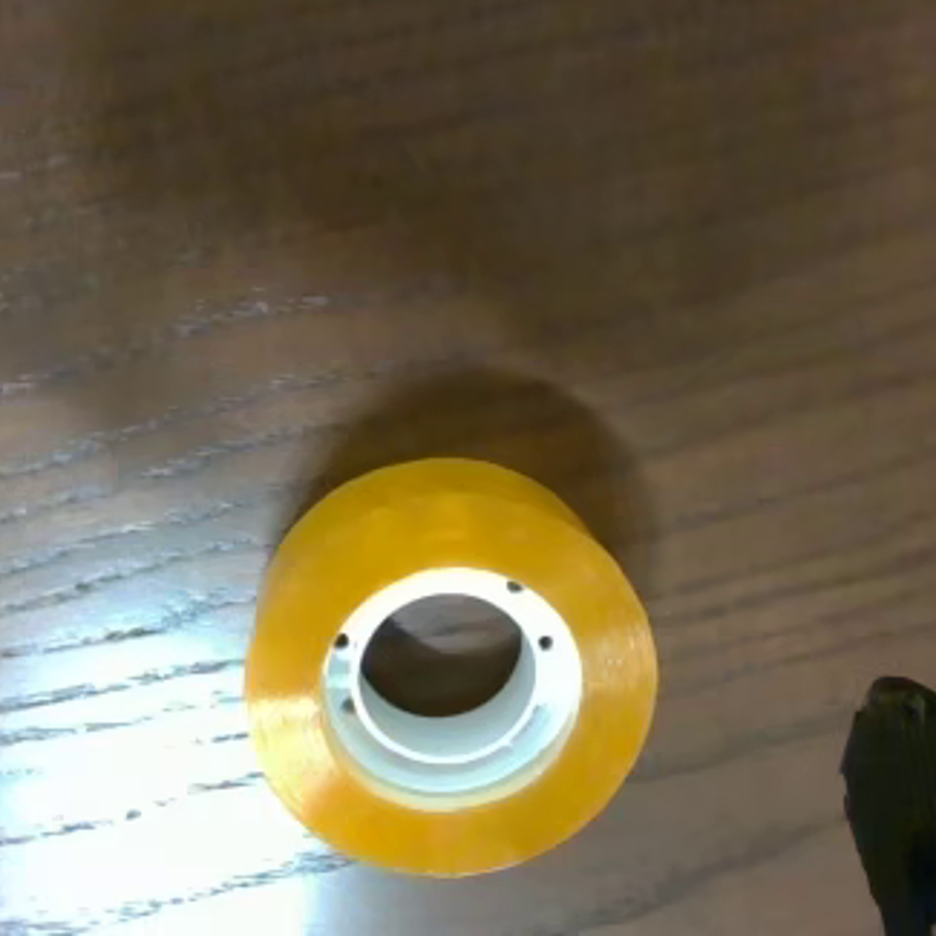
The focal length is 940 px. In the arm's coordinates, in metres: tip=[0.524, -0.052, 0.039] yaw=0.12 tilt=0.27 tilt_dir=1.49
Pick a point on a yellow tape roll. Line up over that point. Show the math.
Yellow tape roll: at (442, 796)
Going straight down, the gripper lands at: (372, 636)
Gap right in the picture ≈ 0.009 m
Gap up in the picture ≈ -0.023 m
Picture right, in the arm's axes = (cos(yaw), sin(yaw)) = (cos(0.12), sin(0.12)) = (0.993, 0.120)
Picture up, in the arm's axes = (-sin(yaw), cos(yaw)) = (-0.120, 0.993)
Move = gap right · picture right + gap up · picture up = 0.009 · (0.993, 0.120) + (-0.023) · (-0.120, 0.993) = (0.012, -0.022) m
Target = tip + move = (0.524, -0.052) + (0.012, -0.022) = (0.536, -0.074) m
Distance to move = √(0.012² + (-0.022)²) = 0.025 m
Lined up already (within 0.02 m)? 0.025 ≥ 0.02, so no
